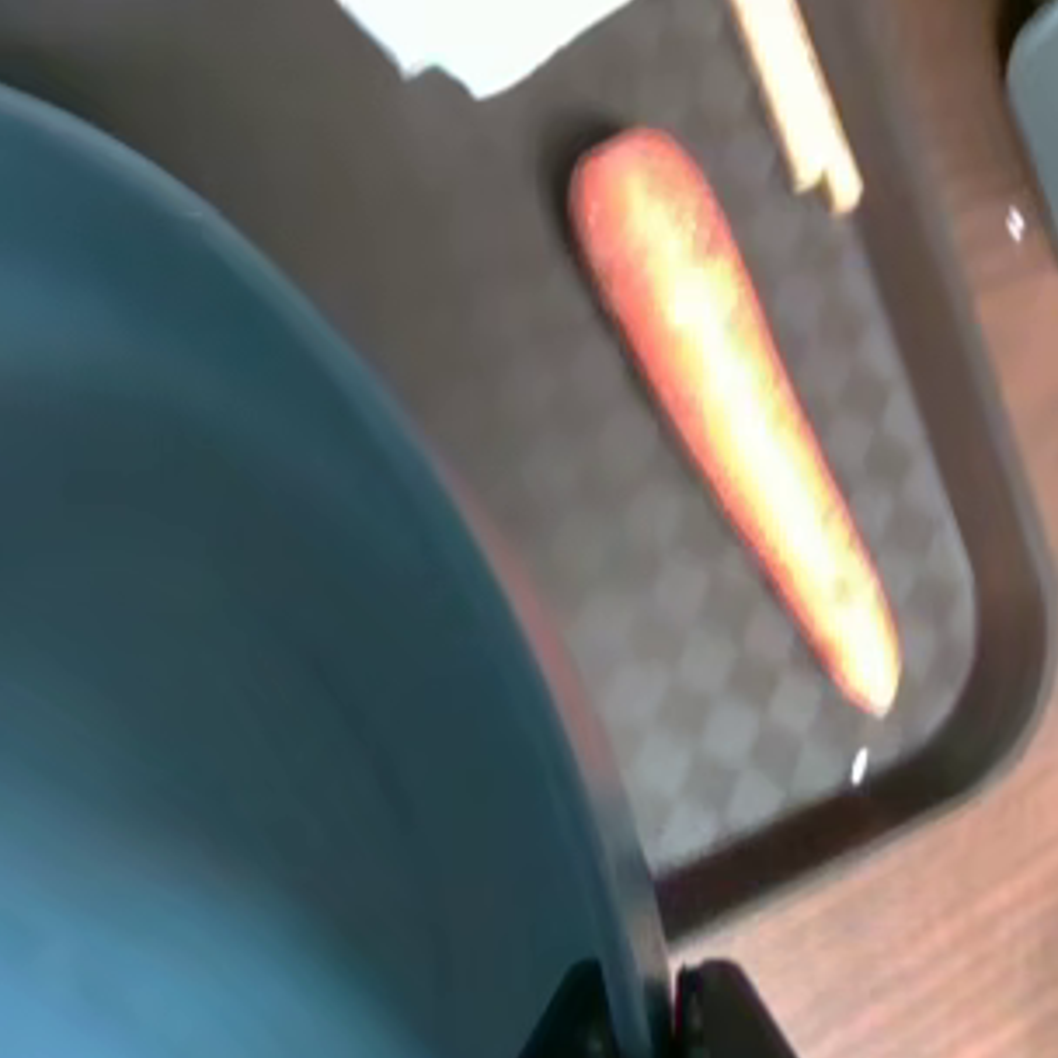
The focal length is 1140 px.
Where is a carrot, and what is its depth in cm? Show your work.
Position in the image: (666, 266)
Edges: (613, 141), (853, 700)
Span in the image = sqrt((853 - 613)^2 + (700 - 141)^2) = 608 px
Real span: about 13.1 cm
Depth = focal length * real span / span in the image = 1140 * 13.1 / 608 = 24.6 cm
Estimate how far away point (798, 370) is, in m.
0.268
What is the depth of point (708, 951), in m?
0.253
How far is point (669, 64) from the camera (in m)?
0.258
